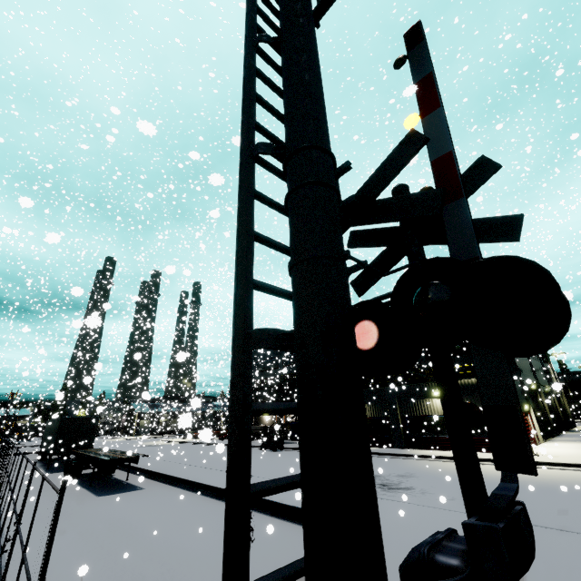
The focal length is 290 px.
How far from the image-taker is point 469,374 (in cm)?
2903

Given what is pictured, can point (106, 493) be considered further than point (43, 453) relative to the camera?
No

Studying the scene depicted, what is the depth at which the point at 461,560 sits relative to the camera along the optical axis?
2.08m

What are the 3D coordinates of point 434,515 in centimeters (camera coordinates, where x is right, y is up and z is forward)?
(410, -640, 827)

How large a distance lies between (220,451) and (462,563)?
3.81 meters

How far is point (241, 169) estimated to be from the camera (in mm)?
2828

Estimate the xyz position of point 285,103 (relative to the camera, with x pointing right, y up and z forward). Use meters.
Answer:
(-0.05, 1.89, 2.94)

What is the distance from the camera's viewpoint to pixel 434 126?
3.35 m

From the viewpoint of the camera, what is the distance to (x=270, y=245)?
2658 mm

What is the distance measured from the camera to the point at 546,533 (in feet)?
22.3

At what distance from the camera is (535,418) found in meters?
24.6

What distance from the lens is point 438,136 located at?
328 cm

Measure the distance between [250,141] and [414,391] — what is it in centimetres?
2653

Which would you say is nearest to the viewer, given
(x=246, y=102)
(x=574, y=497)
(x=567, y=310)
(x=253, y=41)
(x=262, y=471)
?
(x=567, y=310)

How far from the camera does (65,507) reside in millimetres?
12000

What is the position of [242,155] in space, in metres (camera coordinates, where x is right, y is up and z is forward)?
(-0.48, 1.35, 2.90)

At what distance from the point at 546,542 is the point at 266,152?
9.62 meters

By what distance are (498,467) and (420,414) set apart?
25.3 m

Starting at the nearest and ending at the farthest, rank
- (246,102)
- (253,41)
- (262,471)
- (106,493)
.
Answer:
(246,102)
(253,41)
(106,493)
(262,471)

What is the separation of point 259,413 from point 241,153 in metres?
2.41

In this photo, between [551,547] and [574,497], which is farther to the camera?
[574,497]

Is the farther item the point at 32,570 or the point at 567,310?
the point at 32,570

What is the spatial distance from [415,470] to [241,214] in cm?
1882
